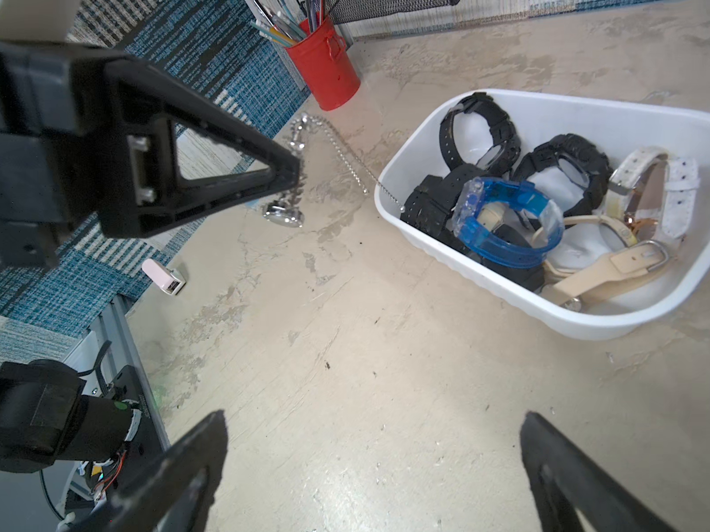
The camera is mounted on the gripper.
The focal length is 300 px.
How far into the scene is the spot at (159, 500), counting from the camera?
Maybe 0.070 m.
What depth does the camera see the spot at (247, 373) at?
Close to 0.362 m.
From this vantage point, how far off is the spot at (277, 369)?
About 0.342 m.
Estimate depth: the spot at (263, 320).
0.392 m or so.
